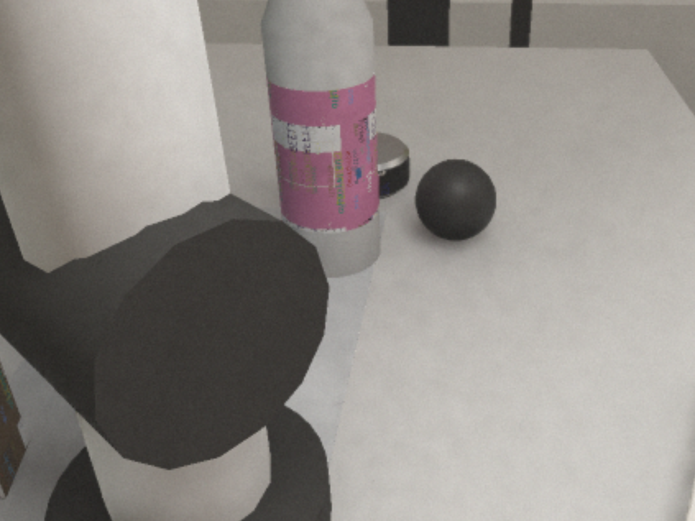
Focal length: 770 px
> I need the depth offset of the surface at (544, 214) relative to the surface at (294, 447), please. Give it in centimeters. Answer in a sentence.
The distance from the camera to the surface at (544, 214) minus the distance to the surface at (294, 447) comes out to 25.8cm.
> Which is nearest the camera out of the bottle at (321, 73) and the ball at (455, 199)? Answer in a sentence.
Of the bottle at (321, 73) and the ball at (455, 199), the one in front from the camera's view is the bottle.
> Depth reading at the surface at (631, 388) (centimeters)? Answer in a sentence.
Measured from the camera, the surface at (631, 388) is 47.1cm away.
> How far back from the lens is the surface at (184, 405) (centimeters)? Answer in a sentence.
The camera is separated from the surface at (184, 405) by 29.2cm.
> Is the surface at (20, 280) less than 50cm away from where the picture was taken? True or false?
True.
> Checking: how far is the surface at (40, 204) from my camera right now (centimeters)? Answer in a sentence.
The surface at (40, 204) sits 26.7cm from the camera.
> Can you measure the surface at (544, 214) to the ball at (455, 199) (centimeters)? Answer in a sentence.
The Euclidean distance from the surface at (544, 214) to the ball at (455, 199) measures 11.5cm.
